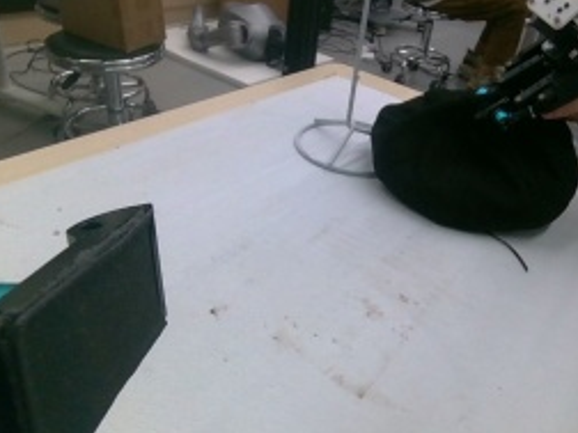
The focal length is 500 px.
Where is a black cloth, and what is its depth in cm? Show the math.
Location: (485, 177)
Opposite edges: (372, 131), (572, 196)
Span in pixels = sqrt((572 - 372)**2 + (196 - 131)**2) = 210 px
Actual span ~ 21.8 cm
Depth = focal length * actual span / span in pixels = 500 * 21.8 / 210 = 51.9 cm
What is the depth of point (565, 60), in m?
0.46
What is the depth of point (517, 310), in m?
0.40
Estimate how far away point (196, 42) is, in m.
2.71
